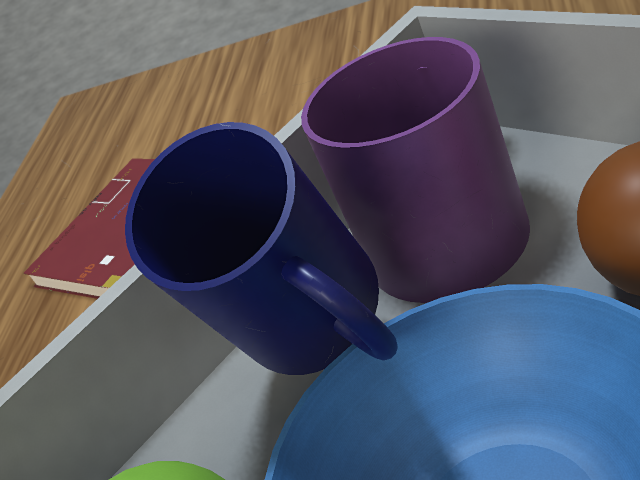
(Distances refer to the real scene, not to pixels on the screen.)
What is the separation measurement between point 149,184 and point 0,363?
9.95 inches

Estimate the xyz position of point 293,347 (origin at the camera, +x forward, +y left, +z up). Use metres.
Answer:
(0.370, 0.011, -0.043)

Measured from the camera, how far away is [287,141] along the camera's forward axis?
46.8 cm

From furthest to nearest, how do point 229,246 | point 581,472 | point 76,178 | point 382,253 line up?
point 76,178, point 382,253, point 229,246, point 581,472

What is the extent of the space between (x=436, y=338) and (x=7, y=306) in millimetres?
334

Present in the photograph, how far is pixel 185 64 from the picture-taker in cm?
78.6

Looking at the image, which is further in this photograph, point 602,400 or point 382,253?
point 382,253

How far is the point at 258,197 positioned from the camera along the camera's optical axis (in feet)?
1.289

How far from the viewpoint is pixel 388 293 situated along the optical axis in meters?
0.459

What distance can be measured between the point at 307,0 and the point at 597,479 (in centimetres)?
257.7

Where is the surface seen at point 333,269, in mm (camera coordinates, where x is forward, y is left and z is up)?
(354, -5, -11)

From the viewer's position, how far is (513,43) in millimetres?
482

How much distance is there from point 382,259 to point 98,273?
0.205 metres

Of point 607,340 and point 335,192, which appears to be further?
point 335,192

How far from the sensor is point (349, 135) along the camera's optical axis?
463 mm

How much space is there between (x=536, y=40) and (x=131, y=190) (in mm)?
293

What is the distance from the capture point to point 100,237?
23.29 inches

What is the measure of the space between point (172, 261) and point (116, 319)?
0.067 m

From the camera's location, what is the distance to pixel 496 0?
663 millimetres

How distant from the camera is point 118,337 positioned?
421mm

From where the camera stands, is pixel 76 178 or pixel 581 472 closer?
pixel 581 472

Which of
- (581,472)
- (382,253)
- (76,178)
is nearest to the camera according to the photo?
(581,472)

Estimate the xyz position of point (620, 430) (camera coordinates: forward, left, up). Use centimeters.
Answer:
(33.8, -11.1, -7.0)
